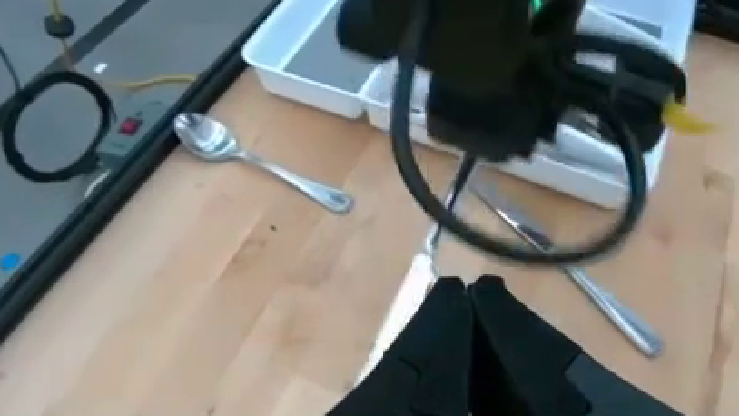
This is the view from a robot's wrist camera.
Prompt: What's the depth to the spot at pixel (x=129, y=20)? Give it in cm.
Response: Approximately 199.1 cm.

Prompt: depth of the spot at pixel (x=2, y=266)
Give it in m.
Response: Approximately 1.508 m.

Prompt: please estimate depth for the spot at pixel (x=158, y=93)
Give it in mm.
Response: Approximately 1798 mm.

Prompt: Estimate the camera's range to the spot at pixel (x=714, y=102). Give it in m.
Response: Approximately 0.573 m.

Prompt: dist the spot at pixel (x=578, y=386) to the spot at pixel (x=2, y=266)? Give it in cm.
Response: Approximately 171.5 cm.

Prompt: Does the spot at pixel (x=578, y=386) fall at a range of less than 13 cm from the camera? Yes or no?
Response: Yes.

